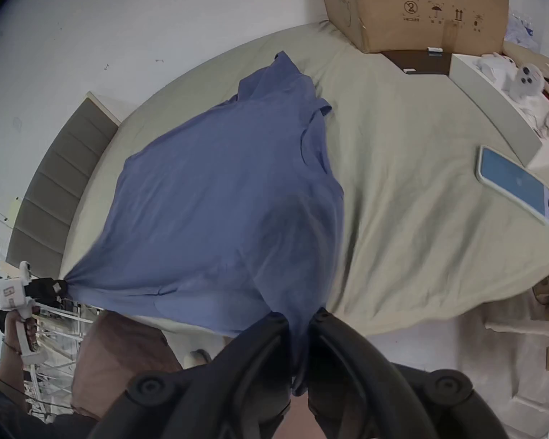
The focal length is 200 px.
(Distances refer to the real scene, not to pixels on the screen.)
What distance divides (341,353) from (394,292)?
0.162 meters

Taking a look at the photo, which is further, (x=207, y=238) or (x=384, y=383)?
(x=207, y=238)

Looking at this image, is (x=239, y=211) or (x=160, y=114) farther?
(x=160, y=114)

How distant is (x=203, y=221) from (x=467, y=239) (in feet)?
1.148

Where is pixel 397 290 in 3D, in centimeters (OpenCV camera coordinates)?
(12.9, 7.7, 18.2)

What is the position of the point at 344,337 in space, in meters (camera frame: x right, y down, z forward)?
(0.027, 0.047, 0.068)

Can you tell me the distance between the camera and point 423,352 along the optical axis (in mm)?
417

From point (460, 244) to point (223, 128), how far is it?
0.425m

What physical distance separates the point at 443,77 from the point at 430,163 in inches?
11.62

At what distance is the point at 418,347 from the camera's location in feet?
1.422

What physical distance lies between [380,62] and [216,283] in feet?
1.908

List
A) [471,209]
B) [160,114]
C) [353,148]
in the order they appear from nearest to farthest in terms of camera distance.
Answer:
1. [471,209]
2. [353,148]
3. [160,114]

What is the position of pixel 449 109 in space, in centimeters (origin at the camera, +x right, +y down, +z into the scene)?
(30.7, -20.3, 23.8)

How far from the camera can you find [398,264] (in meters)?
0.192

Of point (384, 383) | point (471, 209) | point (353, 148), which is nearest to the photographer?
point (384, 383)

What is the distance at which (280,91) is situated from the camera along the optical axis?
367 mm

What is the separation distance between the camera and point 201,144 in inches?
14.54

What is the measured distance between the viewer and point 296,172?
10.60 inches

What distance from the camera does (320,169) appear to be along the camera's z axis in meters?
0.266

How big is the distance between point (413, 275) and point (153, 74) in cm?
149.2

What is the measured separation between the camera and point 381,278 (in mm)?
194

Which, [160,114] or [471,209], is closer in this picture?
[471,209]

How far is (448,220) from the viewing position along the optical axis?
0.600 ft
